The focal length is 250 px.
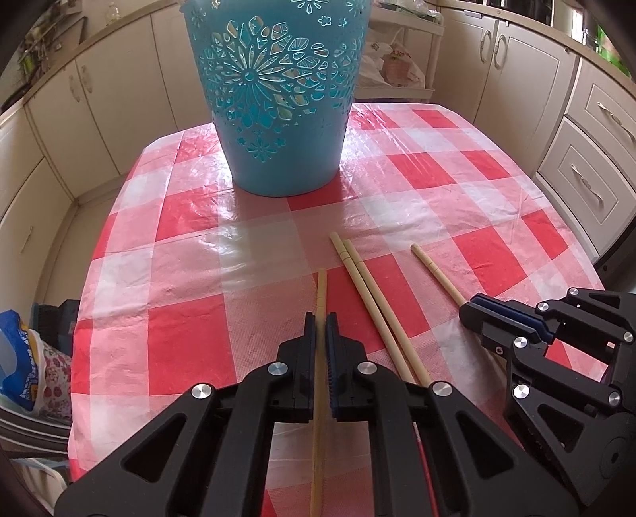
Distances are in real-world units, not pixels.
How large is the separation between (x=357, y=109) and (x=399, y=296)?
27.4 centimetres

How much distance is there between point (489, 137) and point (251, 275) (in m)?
0.942

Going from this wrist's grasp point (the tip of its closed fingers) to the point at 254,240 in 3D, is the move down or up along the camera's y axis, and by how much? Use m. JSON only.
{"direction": "up", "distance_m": 0.047}

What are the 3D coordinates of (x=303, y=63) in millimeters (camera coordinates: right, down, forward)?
(-7, -104, 100)

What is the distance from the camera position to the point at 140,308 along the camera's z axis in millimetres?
128

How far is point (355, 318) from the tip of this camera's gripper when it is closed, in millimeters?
22

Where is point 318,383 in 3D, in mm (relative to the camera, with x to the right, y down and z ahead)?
(1, 63, 111)

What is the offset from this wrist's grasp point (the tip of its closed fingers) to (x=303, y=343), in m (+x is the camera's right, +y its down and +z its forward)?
(-0.005, 0.000, -0.035)

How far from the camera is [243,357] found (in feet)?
0.384

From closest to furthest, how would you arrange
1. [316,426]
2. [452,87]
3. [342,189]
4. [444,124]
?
1. [316,426]
2. [342,189]
3. [444,124]
4. [452,87]

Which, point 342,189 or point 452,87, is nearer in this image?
point 342,189

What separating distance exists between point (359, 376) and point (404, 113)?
13.72 inches

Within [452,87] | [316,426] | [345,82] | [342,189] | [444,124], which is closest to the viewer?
[316,426]

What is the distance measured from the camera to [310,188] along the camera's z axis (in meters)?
0.187

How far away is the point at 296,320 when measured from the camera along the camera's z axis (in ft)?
0.427

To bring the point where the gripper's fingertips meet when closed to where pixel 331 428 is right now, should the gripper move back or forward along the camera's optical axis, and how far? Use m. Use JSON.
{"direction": "back", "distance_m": 0.033}

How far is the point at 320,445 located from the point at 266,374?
0.056 meters

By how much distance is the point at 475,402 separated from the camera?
9.8cm

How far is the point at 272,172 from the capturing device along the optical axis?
0.166 metres

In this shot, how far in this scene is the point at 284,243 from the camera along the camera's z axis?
0.529ft

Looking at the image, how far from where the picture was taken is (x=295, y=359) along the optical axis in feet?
0.285

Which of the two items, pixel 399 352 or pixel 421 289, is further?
pixel 421 289

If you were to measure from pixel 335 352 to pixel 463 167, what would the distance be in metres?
0.247

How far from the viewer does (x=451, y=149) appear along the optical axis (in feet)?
0.791

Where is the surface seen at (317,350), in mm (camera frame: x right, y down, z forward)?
(0, 47, 121)

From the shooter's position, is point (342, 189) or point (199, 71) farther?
point (342, 189)

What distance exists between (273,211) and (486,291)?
165 millimetres
